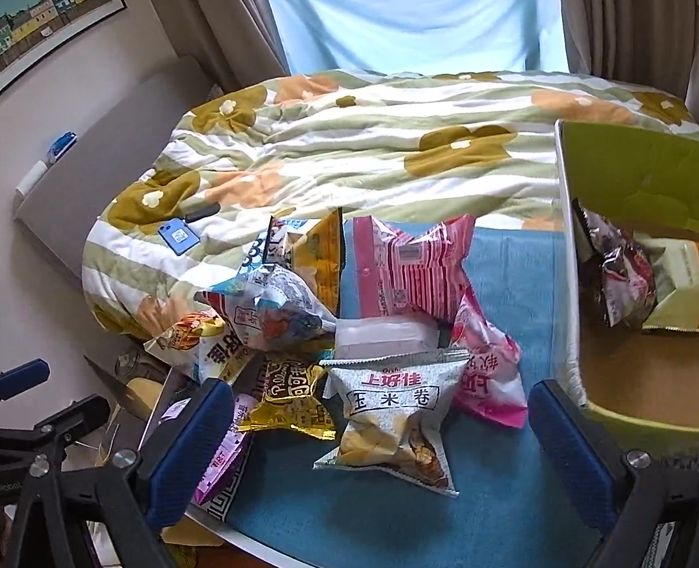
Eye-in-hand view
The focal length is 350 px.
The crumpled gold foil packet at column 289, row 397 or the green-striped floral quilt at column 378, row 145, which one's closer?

the crumpled gold foil packet

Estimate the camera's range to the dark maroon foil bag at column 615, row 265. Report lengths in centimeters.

about 20.9 centimetres

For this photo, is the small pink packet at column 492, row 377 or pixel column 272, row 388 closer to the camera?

the small pink packet at column 492, row 377

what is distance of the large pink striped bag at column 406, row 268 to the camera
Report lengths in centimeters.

about 29.6 centimetres

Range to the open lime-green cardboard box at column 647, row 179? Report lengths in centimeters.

about 26.3 centimetres

